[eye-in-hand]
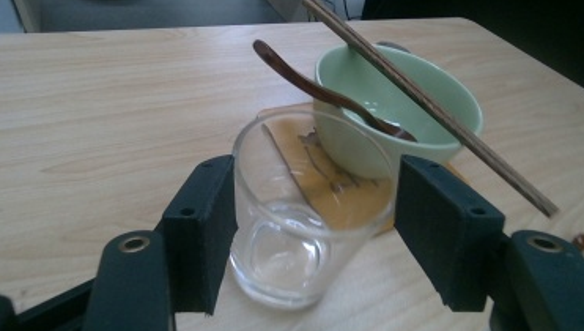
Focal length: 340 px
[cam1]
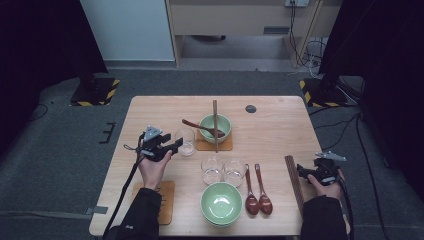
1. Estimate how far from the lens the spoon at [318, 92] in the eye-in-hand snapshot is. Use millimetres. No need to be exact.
Approximately 184 mm.
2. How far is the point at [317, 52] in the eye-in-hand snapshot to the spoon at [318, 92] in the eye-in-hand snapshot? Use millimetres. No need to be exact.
Approximately 233 mm.
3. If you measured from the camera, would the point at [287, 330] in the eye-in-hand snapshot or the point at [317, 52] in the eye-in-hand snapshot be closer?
The point at [287, 330] in the eye-in-hand snapshot.
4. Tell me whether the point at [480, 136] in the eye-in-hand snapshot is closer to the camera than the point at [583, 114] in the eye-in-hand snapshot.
Yes.
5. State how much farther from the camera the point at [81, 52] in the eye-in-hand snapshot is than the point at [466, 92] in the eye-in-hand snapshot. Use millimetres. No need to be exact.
Approximately 48 mm.
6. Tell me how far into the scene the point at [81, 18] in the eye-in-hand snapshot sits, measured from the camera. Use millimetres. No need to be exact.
Approximately 1436 mm.
